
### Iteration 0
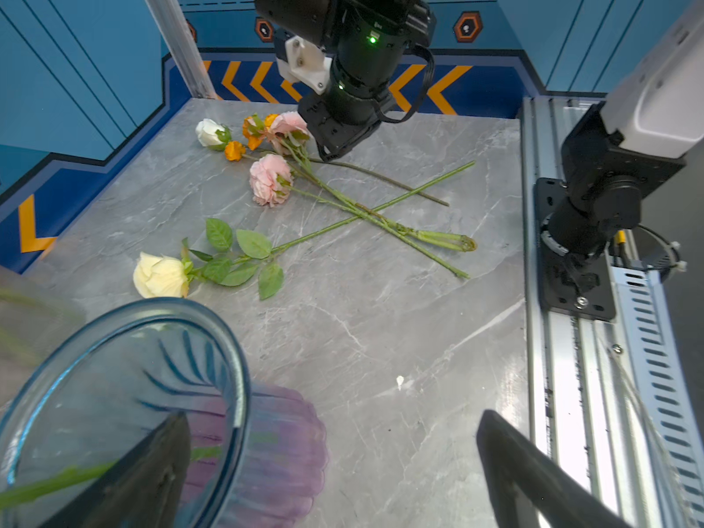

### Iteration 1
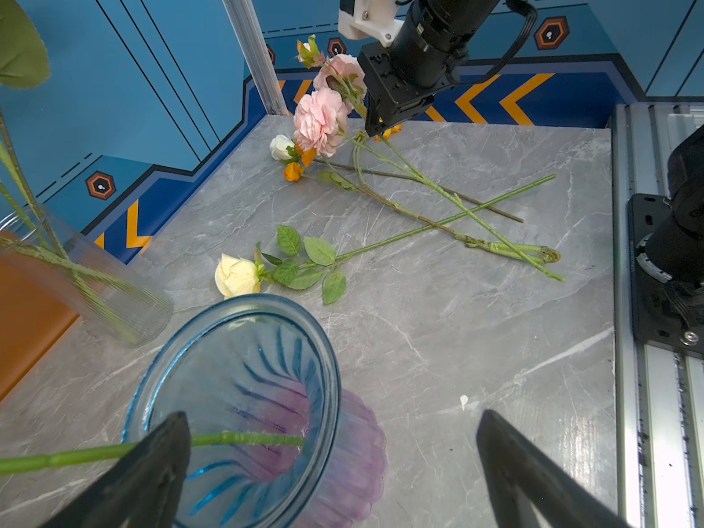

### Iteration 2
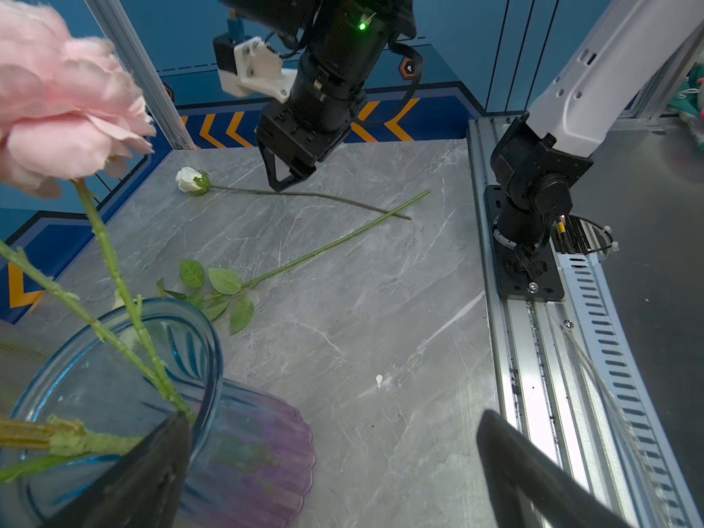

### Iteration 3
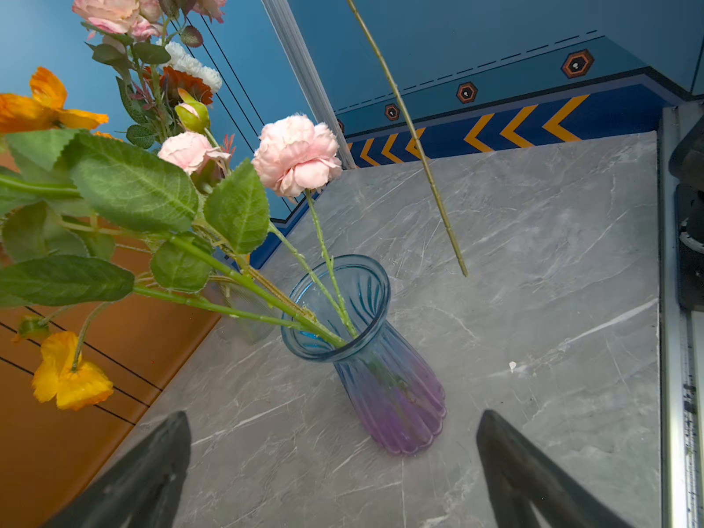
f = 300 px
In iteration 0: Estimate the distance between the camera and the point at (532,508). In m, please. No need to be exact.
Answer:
0.08 m.
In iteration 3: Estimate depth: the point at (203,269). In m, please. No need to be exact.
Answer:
0.17 m.
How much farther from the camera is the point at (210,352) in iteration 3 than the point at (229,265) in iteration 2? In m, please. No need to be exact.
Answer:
0.15 m.
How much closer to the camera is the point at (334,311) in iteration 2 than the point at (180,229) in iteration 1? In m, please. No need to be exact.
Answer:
0.16 m.
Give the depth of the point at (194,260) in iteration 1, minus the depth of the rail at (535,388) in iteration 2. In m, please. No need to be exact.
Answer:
0.18 m.
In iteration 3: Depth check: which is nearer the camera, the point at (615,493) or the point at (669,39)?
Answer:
The point at (615,493).
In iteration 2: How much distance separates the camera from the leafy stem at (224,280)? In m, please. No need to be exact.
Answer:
0.42 m.
